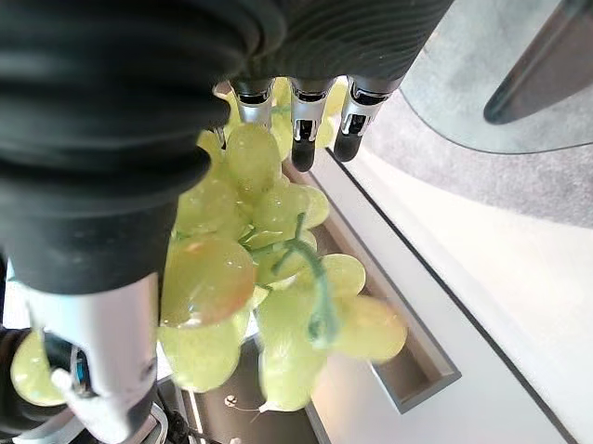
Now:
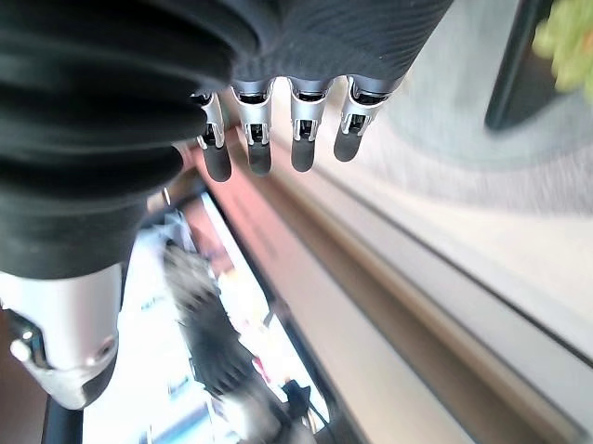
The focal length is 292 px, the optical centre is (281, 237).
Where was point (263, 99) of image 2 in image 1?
on the gripper
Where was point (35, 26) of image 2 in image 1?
on the gripper
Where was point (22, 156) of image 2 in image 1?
on the gripper
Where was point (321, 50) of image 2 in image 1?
on the gripper
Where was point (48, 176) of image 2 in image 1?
on the gripper
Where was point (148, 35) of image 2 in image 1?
on the gripper
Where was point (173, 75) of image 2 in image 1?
on the gripper
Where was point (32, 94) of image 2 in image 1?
on the gripper
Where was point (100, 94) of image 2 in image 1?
on the gripper
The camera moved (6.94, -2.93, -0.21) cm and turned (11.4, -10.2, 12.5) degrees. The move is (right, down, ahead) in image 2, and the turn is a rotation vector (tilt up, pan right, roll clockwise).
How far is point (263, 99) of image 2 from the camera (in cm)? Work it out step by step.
Match in image 1: it moves with the camera, so can't triangulate
Depth by eye ≈ 11.8 cm
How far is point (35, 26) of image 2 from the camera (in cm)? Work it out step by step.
Match in image 1: it moves with the camera, so can't triangulate
Depth by eye ≈ 3.6 cm
